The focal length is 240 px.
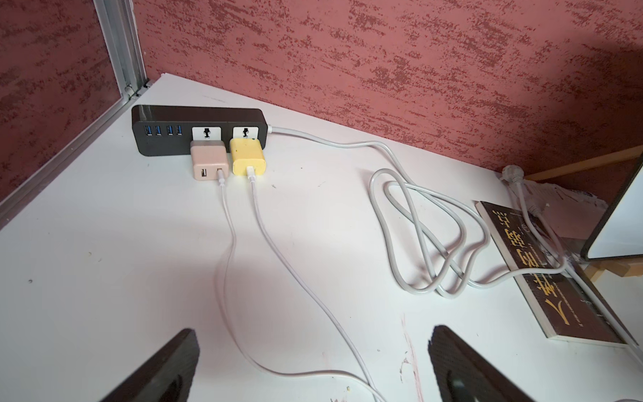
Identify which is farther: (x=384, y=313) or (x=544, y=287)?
(x=544, y=287)

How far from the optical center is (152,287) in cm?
20.8

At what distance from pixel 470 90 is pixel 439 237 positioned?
0.259 meters

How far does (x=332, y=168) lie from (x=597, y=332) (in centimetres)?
40.6

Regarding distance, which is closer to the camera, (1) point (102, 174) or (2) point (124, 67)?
(1) point (102, 174)

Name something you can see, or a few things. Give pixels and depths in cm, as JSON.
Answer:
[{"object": "yellow charger", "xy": [248, 158], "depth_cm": 30.7}, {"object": "pink charger", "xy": [210, 161], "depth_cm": 28.4}, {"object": "black power strip", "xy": [196, 126], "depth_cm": 29.1}]

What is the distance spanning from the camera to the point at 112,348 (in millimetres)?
175

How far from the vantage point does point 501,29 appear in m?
0.368

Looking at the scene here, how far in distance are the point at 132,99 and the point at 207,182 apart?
0.225m

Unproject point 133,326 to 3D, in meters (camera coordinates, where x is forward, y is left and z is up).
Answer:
(0.187, 0.151, -0.094)

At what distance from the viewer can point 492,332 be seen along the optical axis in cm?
28.9

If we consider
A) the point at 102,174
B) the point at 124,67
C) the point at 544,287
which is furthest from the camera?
the point at 124,67

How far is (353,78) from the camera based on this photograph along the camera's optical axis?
1.377 feet

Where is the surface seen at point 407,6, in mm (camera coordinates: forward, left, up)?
(349, -123, 262)

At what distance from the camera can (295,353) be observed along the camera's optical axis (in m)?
0.211

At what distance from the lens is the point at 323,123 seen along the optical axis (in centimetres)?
46.5

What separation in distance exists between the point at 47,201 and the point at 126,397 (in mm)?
274

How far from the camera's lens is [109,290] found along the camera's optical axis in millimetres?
196
